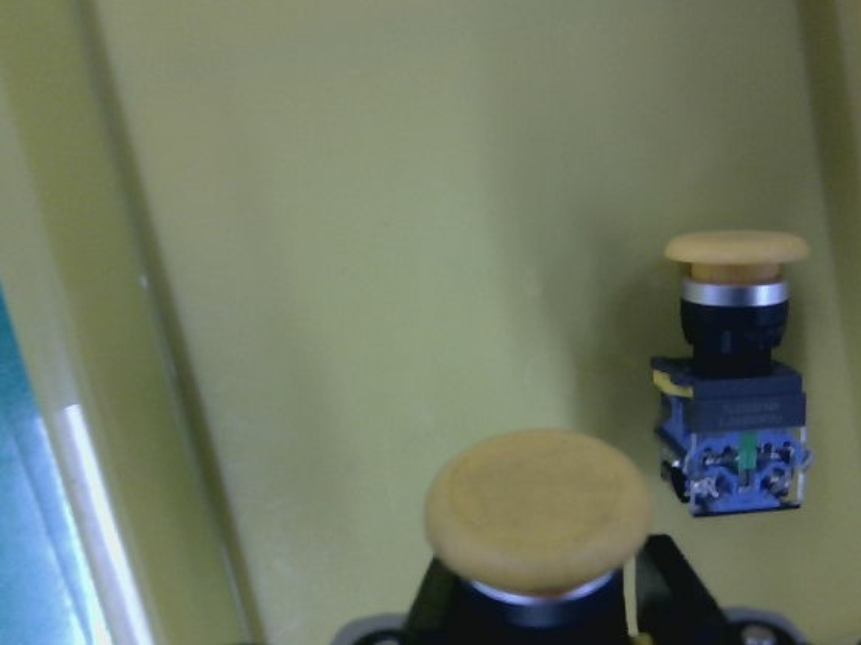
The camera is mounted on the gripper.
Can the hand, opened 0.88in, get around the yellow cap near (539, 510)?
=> no
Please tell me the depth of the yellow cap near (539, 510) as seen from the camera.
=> 12.5cm
